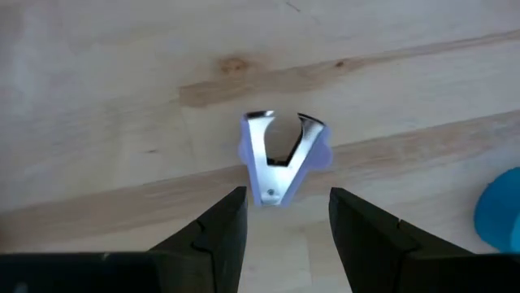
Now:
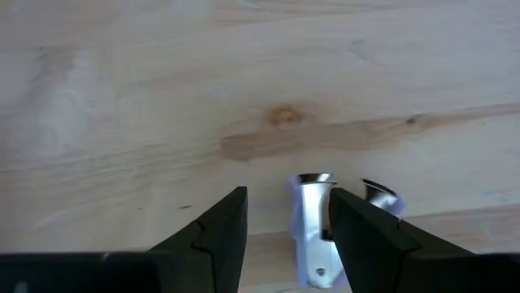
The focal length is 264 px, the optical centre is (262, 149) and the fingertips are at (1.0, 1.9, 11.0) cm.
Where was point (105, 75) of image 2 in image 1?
[56, 33]
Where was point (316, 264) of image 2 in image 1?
[266, 185]
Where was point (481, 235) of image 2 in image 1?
[394, 155]
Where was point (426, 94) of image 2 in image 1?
[351, 40]
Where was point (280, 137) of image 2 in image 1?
[231, 84]
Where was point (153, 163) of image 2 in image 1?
[117, 115]
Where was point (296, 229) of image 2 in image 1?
[246, 158]
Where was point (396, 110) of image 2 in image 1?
[326, 56]
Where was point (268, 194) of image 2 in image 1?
[222, 134]
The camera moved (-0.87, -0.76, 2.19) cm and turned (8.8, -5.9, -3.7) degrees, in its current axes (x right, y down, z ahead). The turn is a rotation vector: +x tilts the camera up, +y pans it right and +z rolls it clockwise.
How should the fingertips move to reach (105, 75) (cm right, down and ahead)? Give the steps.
Match in image 1: (56, 33)
Lens distortion: small
Without the rotation = (56, 33) rotated by (-8.8, 5.9, 3.7) degrees = (111, 74)
Shift in x = 111 - 105 = 6 px, too small to triangulate
Estimated depth ~ 12.0 cm
Right of the camera = (x - centre x) * depth / focal length = (105 - 262) * 12.0 / 264 = -7.1 cm
Down from the camera = (y - centre y) * depth / focal length = (75 - 149) * 12.0 / 264 = -3.4 cm
From the fingertips = (right, down, depth) - fingertips = (-7.1, -3.4, 12.0) - (1.0, 1.9, 11.0) = (-8.1, -5.3, 1.0) cm
Between the fingers? no
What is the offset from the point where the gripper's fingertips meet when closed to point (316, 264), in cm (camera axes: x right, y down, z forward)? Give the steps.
Match in image 1: (266, 185)
Lens distortion: small
Without the rotation = (266, 185) rotated by (-8.8, 5.9, 3.7) degrees = (290, 229)
Shift in y = 229 - 264 = -35 px
Pixels from centre = 229 - 149 = 80 px
Depth = (focal length * move down - pixels from centre * move ahead) / shift = (264 * (-0.76) - 80 * 2.19) / (-35) = (-200.64 - 175.2) / (-35) = -375.84 / (-35) = 10.7 cm
Right of the camera = (x - centre x) * depth / focal length = (316 - 262) * 10.7 / 264 = 2.2 cm
Down from the camera = (y - centre y) * depth / focal length = (264 - 149) * 10.7 / 264 = 4.7 cm
From the fingertips = (right, down, depth) - fingertips = (2.2, 4.7, 10.7) - (1.0, 1.9, 11.0) = (1.2, 2.8, -0.3) cm
Between the fingers? no
